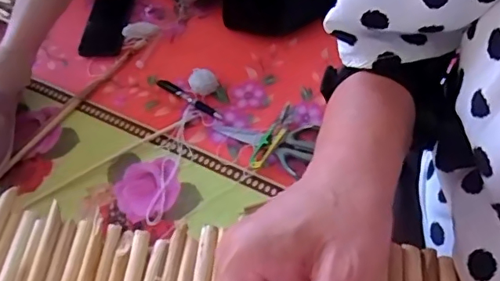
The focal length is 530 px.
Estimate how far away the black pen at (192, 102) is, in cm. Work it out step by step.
Edge pixels: (158, 80), (221, 119)
Physical size parallel to the image plane ≈ 12.2 cm
Apparent size = √((221 − 158)² + (119 − 80)²) = 74 px
Distance = focal length × physical size ÷ apparent size = 530 × 12.2 ÷ 74 = 87.4 cm
